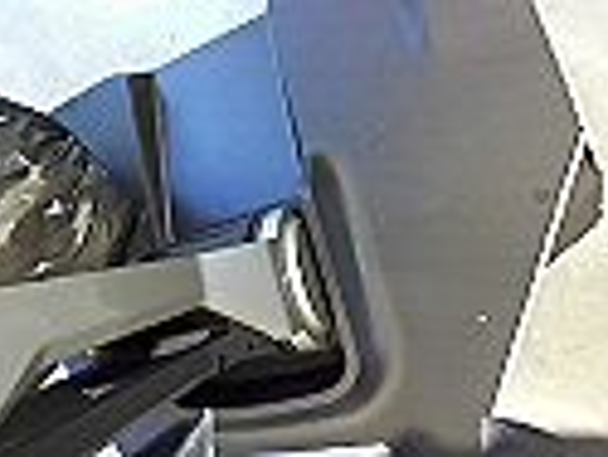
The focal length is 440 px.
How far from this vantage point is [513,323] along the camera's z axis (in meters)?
0.355

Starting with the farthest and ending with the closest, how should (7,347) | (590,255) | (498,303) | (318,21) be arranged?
(590,255) > (318,21) > (498,303) > (7,347)

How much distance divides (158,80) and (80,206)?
0.235 meters

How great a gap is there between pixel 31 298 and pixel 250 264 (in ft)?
0.484

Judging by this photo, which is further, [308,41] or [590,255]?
[590,255]

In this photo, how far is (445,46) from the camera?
38.3 centimetres

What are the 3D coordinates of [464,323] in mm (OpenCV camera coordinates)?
(131, 78, 366)

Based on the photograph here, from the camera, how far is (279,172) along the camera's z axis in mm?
445

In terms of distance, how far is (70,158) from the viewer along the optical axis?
356mm

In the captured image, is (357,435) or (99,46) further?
(99,46)

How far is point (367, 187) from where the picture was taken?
396 mm

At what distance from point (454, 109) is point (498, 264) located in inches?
5.31

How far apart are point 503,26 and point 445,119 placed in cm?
8.6

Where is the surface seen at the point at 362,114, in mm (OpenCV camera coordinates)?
(53, -104, 402)

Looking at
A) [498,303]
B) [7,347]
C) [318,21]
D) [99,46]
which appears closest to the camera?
[7,347]

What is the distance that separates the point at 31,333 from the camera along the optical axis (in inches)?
6.78

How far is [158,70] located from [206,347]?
38.7 centimetres

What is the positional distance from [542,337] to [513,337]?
1.124ft

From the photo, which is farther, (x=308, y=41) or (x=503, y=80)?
(x=308, y=41)

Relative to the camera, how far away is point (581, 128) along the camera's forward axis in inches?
13.71

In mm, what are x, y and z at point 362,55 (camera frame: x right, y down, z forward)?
(53, -158, 404)

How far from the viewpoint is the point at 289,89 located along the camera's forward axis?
429 mm

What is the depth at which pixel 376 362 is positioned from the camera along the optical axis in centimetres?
38.3
